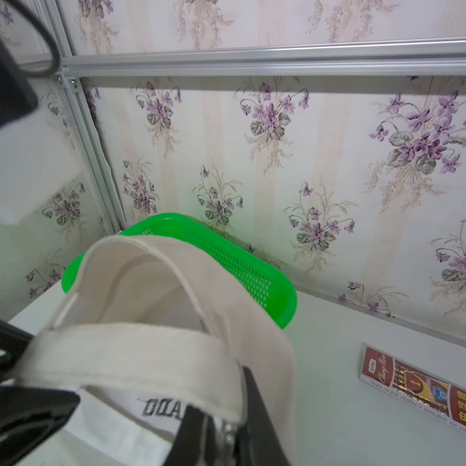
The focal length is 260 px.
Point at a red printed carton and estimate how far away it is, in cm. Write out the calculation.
Position in the image: (459, 408)
Edges: (443, 422), (461, 387)
Size in the image = √((461 − 443)² + (422 − 387)²) = 39 px
True size ≈ 5.3 cm
Distance = focal length × true size ÷ size in the image = 260 × 5.3 ÷ 39 = 35.3 cm
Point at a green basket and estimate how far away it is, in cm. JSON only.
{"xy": [268, 285], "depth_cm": 44.9}
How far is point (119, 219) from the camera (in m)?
0.76
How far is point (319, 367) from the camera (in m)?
0.41
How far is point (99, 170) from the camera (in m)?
0.67
